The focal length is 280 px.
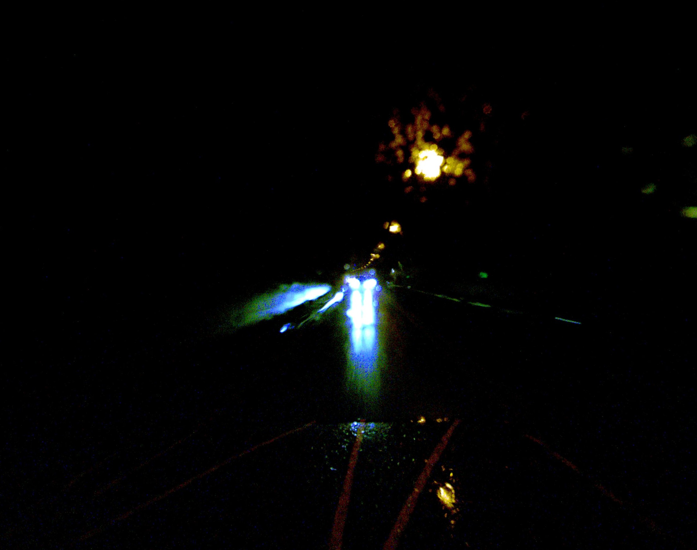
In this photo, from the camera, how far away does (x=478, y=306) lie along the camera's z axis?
1254 centimetres

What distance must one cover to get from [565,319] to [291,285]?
11126 millimetres

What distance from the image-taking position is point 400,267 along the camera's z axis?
2005 inches

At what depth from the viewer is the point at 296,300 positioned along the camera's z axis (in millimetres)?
14302

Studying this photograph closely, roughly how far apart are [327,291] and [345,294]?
2.30 metres

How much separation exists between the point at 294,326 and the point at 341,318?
2527 mm

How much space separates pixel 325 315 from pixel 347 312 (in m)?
1.15

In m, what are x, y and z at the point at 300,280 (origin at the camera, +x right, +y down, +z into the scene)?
(-2.63, 0.29, 15.52)

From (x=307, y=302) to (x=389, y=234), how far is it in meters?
10.7

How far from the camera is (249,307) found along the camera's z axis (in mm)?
8490

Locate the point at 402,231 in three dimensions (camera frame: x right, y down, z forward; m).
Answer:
(4.37, -3.48, 22.33)

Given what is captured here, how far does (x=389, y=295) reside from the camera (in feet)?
69.2

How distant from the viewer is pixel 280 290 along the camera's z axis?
1189 cm

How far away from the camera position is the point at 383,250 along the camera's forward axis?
4047cm

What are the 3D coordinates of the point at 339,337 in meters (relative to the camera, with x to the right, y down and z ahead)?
(-0.25, 1.73, 7.67)

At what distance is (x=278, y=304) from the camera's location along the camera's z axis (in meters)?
11.3

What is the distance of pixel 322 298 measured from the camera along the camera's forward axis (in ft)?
66.4
